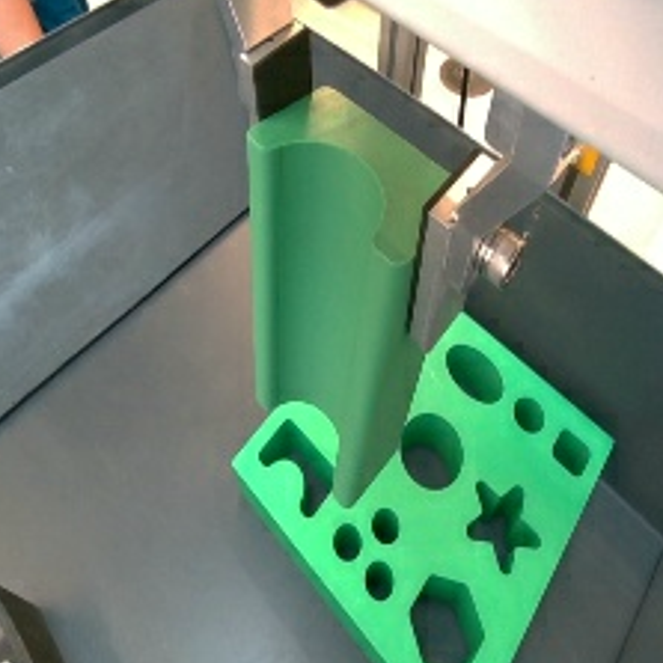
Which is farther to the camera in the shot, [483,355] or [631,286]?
[483,355]

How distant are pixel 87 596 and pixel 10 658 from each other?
0.200 ft

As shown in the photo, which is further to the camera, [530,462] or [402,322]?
[530,462]

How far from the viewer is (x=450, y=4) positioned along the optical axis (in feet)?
0.262

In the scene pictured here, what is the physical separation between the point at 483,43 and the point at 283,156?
2.69 inches

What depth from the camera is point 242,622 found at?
0.376 metres

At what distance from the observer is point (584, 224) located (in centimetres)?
37.3

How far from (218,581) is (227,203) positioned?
334 millimetres

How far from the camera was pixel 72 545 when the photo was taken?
1.320 ft

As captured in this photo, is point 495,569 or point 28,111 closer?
point 495,569

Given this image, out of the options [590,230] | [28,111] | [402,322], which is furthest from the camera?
[28,111]

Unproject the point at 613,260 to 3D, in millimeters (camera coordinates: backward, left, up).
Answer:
(-362, -220, 42)

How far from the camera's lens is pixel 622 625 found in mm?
377

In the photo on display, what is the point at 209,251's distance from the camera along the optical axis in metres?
0.557

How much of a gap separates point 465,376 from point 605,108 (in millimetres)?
407

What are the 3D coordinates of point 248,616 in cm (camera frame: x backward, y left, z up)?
(-37.8, 6.9, -17.7)

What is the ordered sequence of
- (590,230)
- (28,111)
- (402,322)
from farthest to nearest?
(28,111) → (590,230) → (402,322)

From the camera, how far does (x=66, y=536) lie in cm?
40.6

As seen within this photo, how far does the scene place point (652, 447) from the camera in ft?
1.263

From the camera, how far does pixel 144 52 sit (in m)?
0.527

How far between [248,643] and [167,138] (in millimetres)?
415

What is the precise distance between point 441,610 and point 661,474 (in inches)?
8.03

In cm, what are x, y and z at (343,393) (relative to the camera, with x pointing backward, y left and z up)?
(-17.6, -0.4, -1.8)
